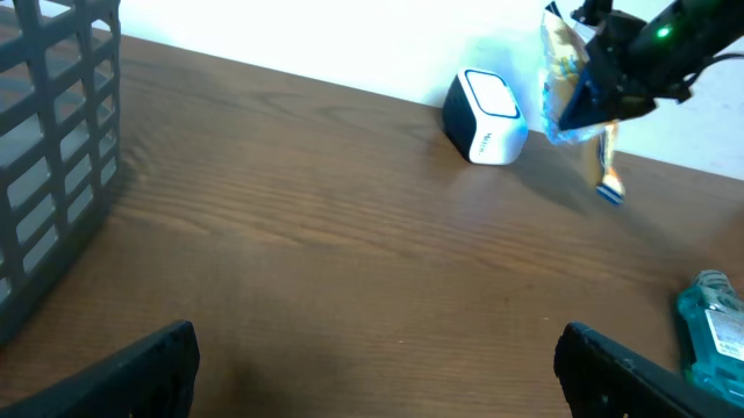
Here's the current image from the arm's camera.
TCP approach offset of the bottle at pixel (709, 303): 20 centimetres.
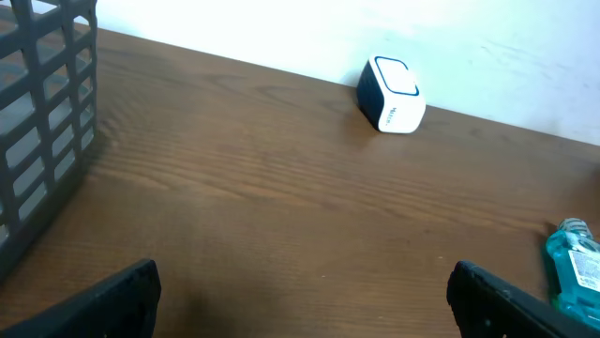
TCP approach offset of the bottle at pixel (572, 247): 20 centimetres.
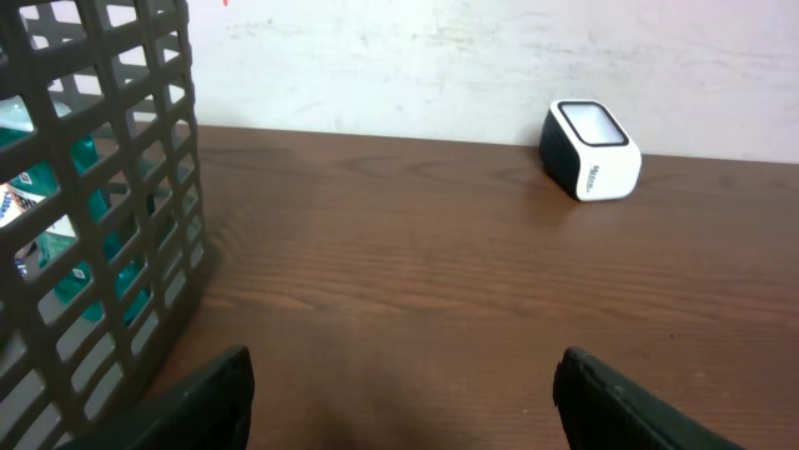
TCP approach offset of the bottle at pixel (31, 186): 12 centimetres.
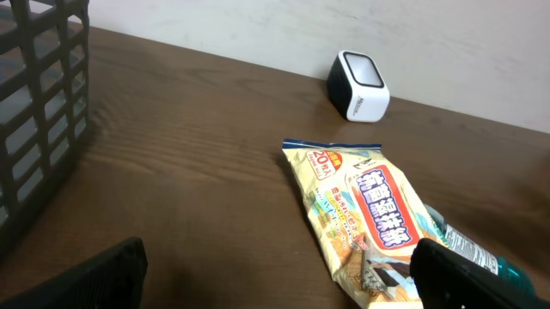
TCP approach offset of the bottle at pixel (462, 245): 13 centimetres.
